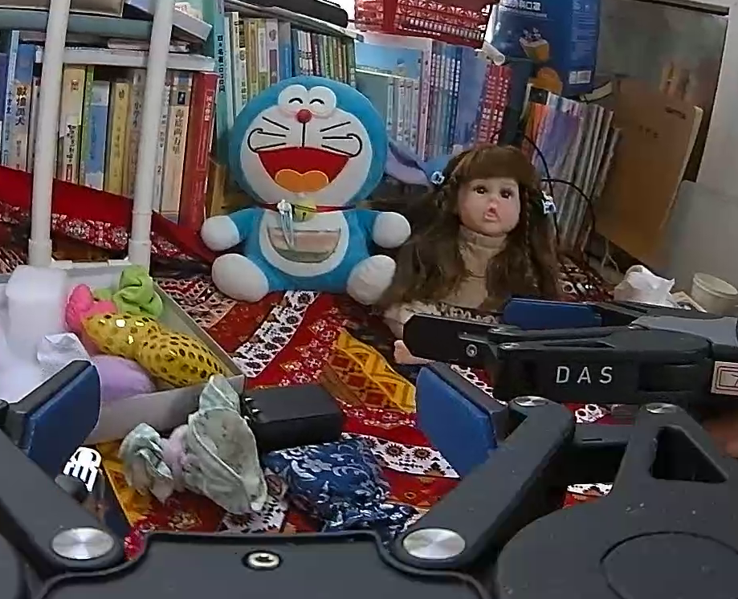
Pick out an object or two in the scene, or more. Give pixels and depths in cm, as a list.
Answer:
- Doraemon plush [307,201]: 62.0 cm
- doll [479,234]: 62.1 cm
- pale green floral scrunchie [210,446]: 33.7 cm
- dark blue patterned pouch [339,482]: 35.5 cm
- small black box [295,414]: 39.9 cm

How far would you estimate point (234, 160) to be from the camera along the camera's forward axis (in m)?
0.62

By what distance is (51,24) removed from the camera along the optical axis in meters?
0.47

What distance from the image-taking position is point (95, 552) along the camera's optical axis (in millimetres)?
57

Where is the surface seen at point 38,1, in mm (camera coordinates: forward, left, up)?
(482, 326, 299)

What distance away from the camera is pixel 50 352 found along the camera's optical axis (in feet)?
1.33

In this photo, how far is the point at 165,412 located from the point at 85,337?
0.10 metres

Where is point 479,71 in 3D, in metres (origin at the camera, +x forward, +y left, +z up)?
(0.874, -0.181, 0.345)

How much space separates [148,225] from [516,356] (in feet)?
1.62

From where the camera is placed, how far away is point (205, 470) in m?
0.32

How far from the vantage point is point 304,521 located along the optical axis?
356mm

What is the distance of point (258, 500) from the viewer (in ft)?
1.16

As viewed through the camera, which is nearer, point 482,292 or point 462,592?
point 462,592

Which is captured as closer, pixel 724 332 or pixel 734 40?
pixel 724 332

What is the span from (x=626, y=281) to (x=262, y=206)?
0.49 meters

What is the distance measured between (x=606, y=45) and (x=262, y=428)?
3.286ft

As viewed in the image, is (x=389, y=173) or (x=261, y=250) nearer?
(x=261, y=250)

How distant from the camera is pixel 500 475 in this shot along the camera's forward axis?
0.08 meters
